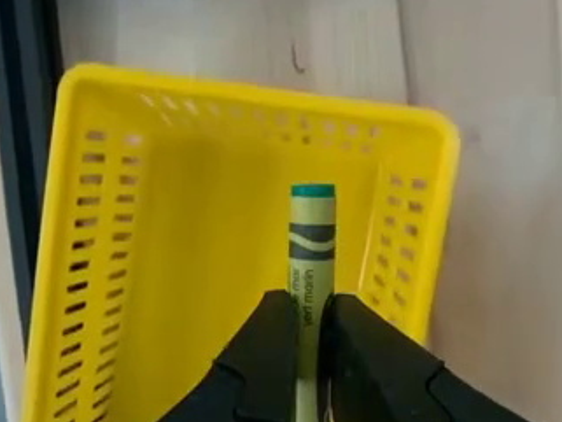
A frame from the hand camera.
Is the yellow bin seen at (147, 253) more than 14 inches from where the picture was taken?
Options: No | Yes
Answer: No
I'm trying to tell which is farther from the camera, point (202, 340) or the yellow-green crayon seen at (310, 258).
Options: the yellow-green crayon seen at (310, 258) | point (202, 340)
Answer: point (202, 340)
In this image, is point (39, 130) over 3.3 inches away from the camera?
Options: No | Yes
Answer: Yes
